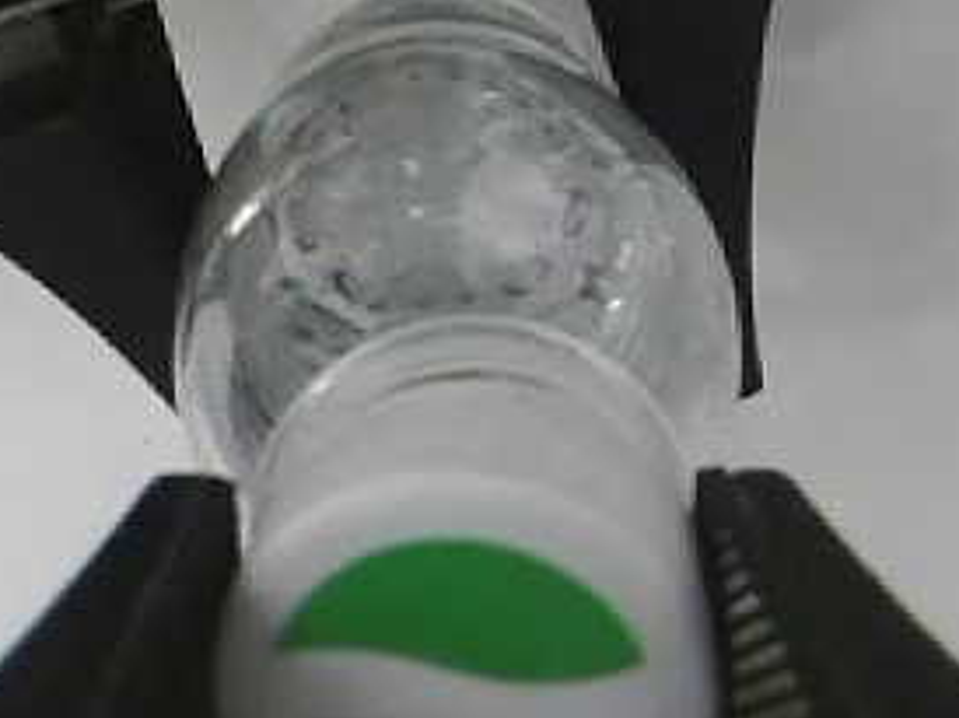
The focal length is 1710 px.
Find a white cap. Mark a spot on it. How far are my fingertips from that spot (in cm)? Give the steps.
Where the fingertips would meet: pixel (470, 600), depth ≈ 12.1 cm
White cap: pixel (467, 646), depth ≈ 10.1 cm
Forward = object depth − fingertip depth = 10.1 − 12.1 = -2.0 cm
Right of the fingertips ≈ 0.0 cm
Down from the fingertips ≈ -0.2 cm
Total distance = √(forward² + right² + down²) = √((-2.0)² + 0.0² + (-0.2)²) = 2.0 cm
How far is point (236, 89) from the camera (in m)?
0.284
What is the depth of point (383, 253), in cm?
16.1
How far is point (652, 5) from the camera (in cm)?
19.2
